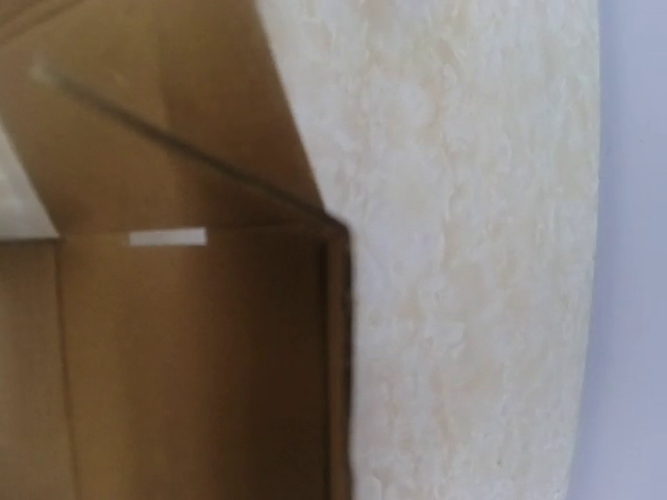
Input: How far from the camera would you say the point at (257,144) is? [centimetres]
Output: 21.2 cm
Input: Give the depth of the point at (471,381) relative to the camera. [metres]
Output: 0.338 m
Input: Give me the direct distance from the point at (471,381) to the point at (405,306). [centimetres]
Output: 9.1 cm
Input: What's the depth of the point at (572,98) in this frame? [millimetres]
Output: 392 mm
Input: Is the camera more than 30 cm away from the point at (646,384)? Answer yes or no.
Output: yes
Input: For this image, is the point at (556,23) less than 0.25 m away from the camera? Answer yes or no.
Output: no
